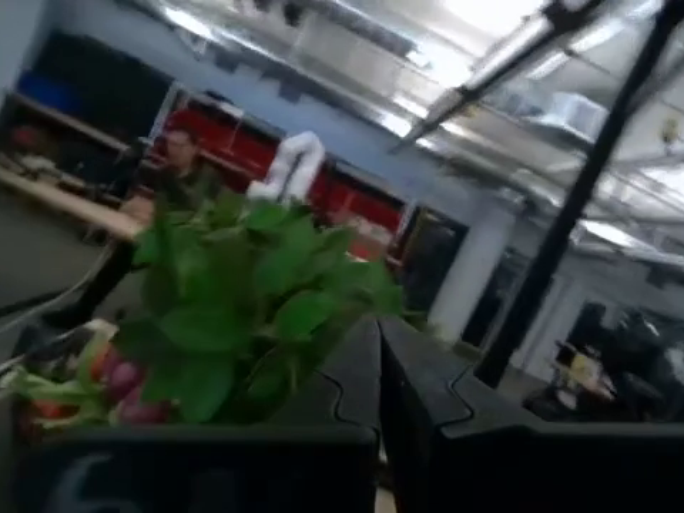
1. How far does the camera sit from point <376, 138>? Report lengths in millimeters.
about 5247 mm
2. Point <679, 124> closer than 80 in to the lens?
no
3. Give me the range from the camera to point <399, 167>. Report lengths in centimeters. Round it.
about 532 cm
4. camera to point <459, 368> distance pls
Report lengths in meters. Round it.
about 0.08 m
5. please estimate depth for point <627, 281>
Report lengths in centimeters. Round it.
about 545 cm
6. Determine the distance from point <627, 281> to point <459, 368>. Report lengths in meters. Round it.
about 6.35 m
